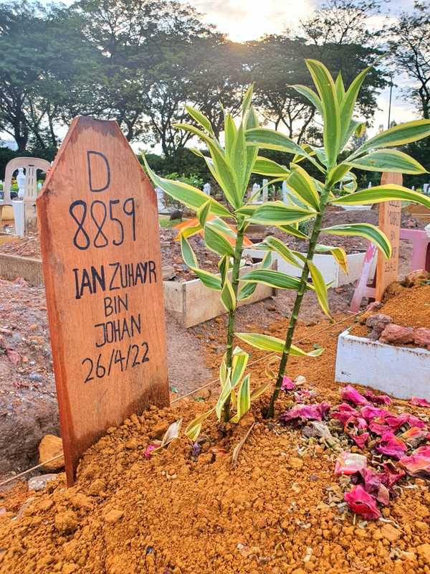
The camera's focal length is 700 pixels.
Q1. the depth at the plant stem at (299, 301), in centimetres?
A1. 106.4cm

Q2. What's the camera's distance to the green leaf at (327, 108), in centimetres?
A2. 98.2cm

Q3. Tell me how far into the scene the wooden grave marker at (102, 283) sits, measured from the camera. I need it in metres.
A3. 1.094m

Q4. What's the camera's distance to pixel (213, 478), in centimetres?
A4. 97.9cm

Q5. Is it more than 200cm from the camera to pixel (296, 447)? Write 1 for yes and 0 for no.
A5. 0

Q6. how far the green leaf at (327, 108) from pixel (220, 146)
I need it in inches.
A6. 6.4in

